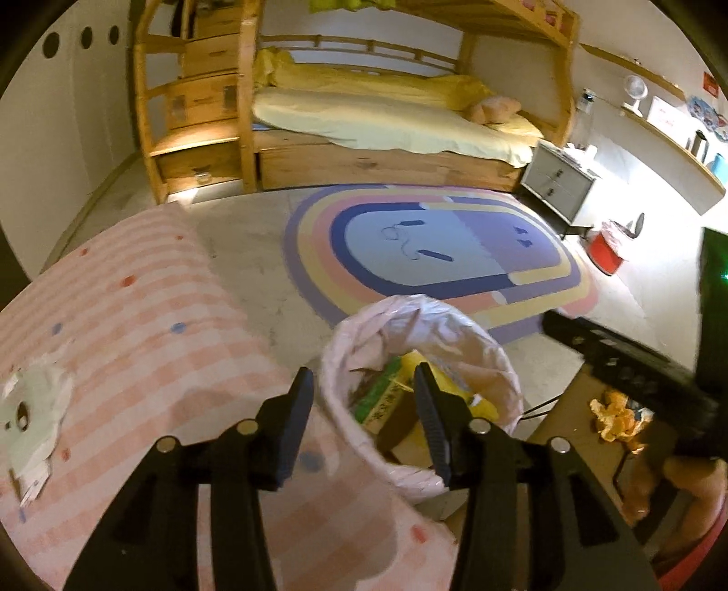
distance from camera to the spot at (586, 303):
94.6 centimeters
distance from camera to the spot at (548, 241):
121.3 centimeters
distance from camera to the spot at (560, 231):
129.5 centimeters
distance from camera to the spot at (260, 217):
98.7 centimeters
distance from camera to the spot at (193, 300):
20.0 centimeters
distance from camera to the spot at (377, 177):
122.8 centimeters
